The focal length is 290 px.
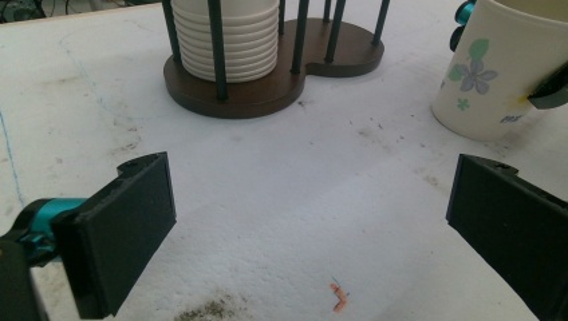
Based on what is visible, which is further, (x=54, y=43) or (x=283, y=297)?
(x=54, y=43)

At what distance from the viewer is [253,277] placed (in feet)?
0.392

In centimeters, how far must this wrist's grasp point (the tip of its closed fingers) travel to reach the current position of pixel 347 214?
4.4

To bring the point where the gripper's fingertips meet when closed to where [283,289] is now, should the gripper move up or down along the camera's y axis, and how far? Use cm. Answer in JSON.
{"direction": "down", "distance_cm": 4.5}

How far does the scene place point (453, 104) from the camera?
0.196 metres

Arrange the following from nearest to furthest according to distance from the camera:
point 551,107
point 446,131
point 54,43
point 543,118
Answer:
point 551,107 < point 446,131 < point 543,118 < point 54,43

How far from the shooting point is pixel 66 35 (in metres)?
0.264

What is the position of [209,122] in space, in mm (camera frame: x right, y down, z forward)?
(-49, -25, 190)

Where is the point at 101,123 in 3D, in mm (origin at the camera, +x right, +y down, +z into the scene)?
(-115, -23, 182)

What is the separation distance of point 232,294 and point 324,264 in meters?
0.041

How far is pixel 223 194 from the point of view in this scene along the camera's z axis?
14.9 cm

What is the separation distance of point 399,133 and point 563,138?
0.407 ft

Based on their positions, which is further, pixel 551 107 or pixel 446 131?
pixel 446 131

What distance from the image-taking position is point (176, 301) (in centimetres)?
11.0

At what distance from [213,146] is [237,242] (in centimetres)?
6.6

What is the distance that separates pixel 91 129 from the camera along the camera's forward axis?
177 mm

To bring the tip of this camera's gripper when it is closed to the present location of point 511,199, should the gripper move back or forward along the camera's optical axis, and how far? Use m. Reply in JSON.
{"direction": "back", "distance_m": 0.040}

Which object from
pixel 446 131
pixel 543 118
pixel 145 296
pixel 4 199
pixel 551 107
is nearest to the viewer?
pixel 145 296

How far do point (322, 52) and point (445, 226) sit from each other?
0.562 ft

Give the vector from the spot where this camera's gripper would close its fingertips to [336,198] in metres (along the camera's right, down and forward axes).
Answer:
(0.018, 0.013, 0.039)

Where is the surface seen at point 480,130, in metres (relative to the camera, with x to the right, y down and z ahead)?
(0.132, -0.020, 0.194)

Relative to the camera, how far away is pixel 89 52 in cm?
24.4

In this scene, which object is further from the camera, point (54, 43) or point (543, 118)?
point (54, 43)

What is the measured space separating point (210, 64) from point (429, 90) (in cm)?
17.8

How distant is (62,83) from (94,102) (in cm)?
3.8

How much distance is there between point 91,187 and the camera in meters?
0.146

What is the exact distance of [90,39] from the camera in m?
0.263
